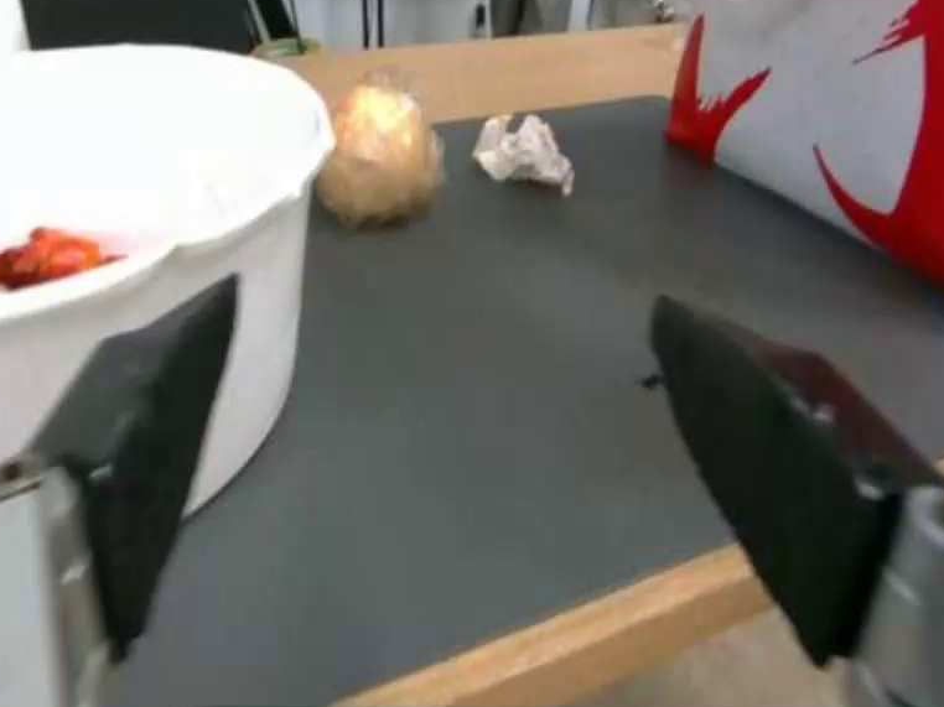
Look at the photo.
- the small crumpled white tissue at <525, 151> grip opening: 5 cm
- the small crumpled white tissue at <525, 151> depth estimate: 43 cm
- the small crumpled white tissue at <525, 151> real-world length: 7 cm
